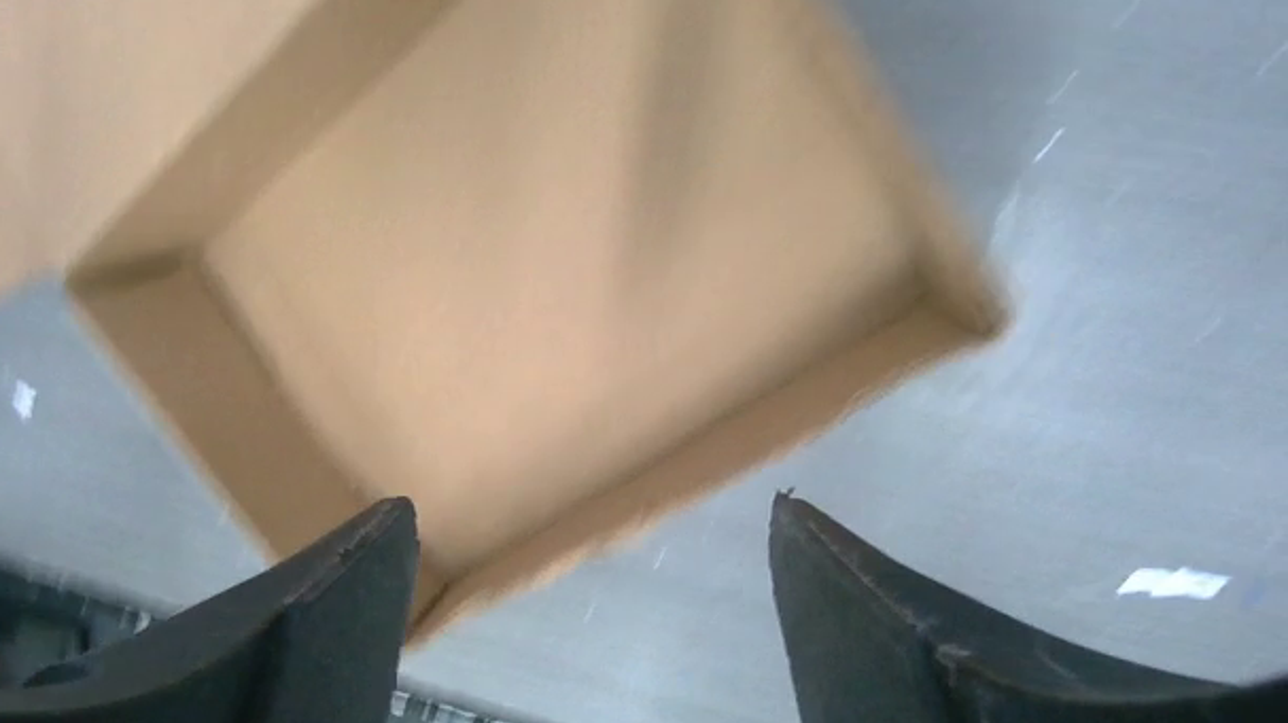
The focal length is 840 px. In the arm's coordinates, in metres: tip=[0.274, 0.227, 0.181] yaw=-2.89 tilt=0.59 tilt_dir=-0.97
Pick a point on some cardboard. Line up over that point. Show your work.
Cardboard: pixel (563, 221)
Spot straight below the gripper: (699, 315)
Error right in the picture ≈ -0.051 m
Error up in the picture ≈ 0.033 m
Picture right, in the arm's axes = (cos(yaw), sin(yaw)) = (cos(-2.89), sin(-2.89)) = (-0.969, -0.249)
Picture up, in the arm's axes = (-sin(yaw), cos(yaw)) = (0.249, -0.969)
Move = error right × picture right + error up × picture up = -0.051 × (-0.969, -0.249) + 0.033 × (0.249, -0.969) = (0.058, -0.019) m
Target = tip + move = (0.274, 0.227) + (0.058, -0.019) = (0.332, 0.208) m
Distance to move = √(0.058² + (-0.019)²) = 0.061 m
Lined up before moving (within 0.02 m)? 0.061 ≥ 0.02, so no
